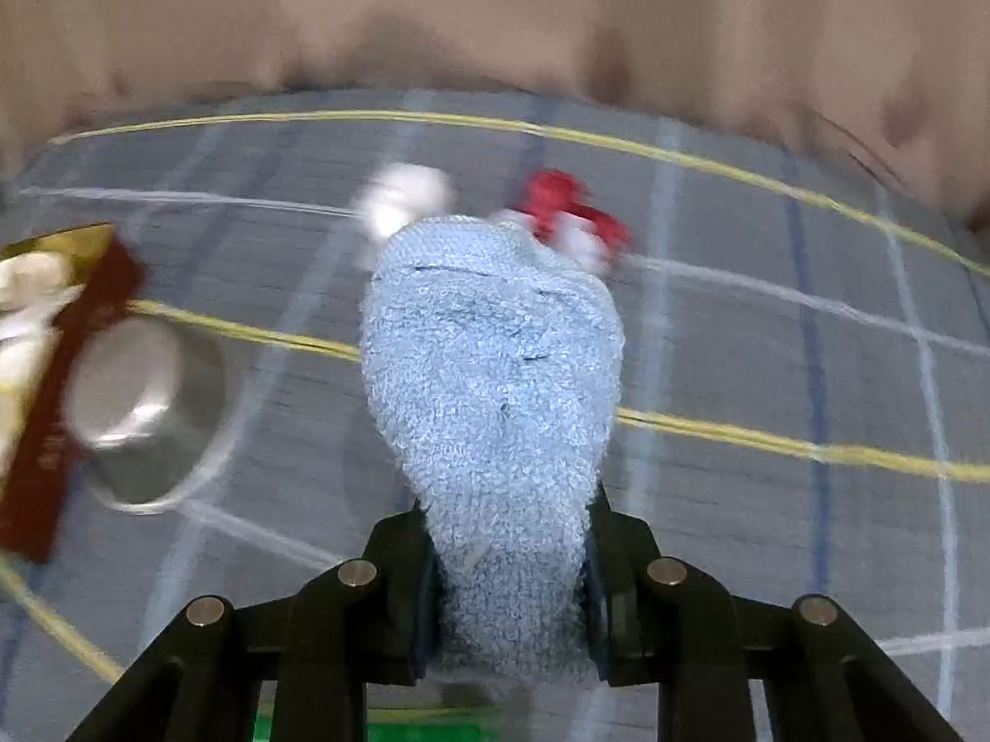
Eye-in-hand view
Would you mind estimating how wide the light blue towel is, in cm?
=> 4.5
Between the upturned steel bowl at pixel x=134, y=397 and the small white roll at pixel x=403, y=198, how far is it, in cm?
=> 19.1
